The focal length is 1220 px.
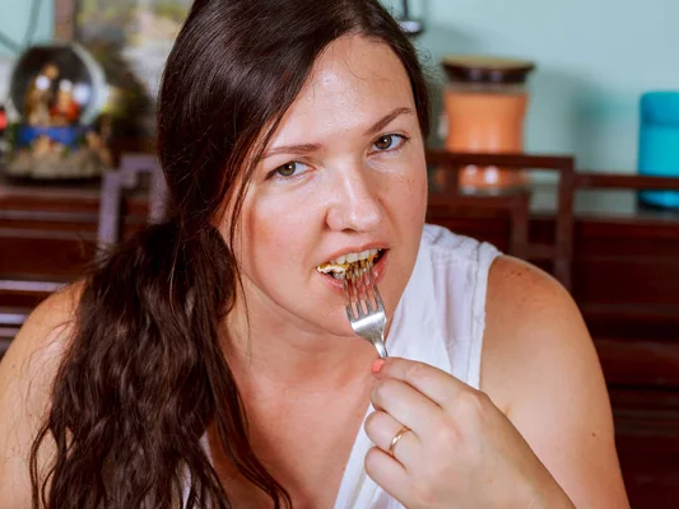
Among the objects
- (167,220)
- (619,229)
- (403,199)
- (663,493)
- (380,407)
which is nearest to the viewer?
(380,407)

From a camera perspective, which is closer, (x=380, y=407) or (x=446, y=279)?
(x=380, y=407)

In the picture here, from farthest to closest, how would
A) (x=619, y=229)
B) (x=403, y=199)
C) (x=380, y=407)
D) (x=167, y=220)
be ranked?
1. (x=619, y=229)
2. (x=167, y=220)
3. (x=403, y=199)
4. (x=380, y=407)

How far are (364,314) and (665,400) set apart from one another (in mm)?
1330

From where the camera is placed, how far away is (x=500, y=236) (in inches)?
97.3

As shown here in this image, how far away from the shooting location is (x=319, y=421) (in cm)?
158

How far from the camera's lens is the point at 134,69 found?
2.86m

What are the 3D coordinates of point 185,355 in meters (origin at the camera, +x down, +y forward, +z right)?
(0.12, 1.49, -0.19)

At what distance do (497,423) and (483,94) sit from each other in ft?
5.13

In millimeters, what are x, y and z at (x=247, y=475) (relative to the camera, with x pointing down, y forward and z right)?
(274, 1514, -114)

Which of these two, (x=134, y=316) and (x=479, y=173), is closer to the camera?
(x=134, y=316)

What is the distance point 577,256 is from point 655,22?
2.16 feet

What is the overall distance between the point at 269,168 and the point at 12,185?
146cm

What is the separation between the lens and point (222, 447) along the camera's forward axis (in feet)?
5.05

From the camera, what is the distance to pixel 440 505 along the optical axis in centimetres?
111

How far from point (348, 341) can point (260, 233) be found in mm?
296

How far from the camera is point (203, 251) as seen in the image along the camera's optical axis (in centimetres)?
149

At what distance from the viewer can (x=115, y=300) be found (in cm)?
153

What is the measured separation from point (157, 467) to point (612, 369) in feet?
4.07

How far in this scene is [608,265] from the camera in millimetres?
2551

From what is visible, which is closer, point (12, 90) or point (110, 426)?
point (110, 426)

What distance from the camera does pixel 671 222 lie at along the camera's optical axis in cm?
252

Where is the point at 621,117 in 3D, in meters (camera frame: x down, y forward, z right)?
(-0.32, 2.87, 0.66)
